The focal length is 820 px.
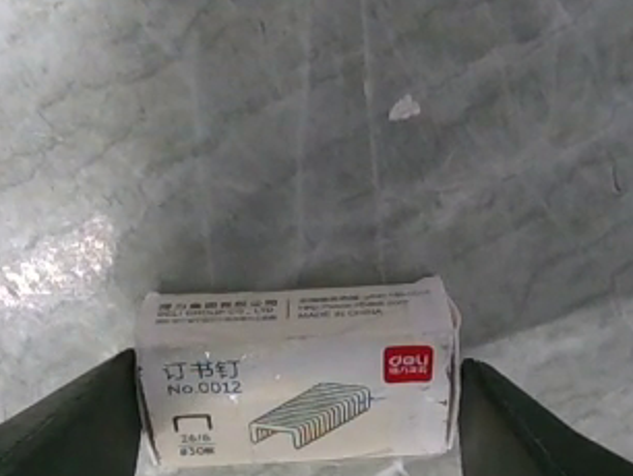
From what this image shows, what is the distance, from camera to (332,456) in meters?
0.147

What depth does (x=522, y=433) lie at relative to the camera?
10.2 cm

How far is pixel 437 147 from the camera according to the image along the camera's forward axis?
0.453 feet

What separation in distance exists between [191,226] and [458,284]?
5.0 centimetres

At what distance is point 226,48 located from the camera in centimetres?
13.0

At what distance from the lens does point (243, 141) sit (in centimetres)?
13.7

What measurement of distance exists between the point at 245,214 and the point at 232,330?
0.021m

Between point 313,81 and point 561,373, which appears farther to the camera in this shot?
point 561,373

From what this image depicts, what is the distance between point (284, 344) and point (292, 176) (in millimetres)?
29

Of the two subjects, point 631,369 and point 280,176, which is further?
point 631,369

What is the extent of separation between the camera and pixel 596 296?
15.3cm

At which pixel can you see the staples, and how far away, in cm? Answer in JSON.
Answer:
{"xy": [294, 348], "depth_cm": 13.6}

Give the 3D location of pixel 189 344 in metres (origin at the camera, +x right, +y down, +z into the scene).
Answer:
(-0.021, 0.018, 0.136)

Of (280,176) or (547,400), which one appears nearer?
(280,176)

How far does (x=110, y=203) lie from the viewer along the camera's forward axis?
14.3cm

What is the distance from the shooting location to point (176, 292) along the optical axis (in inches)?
5.98

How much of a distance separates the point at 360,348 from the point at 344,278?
0.061 feet

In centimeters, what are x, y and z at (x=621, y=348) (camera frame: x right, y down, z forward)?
(6.0, 2.2, 15.9)
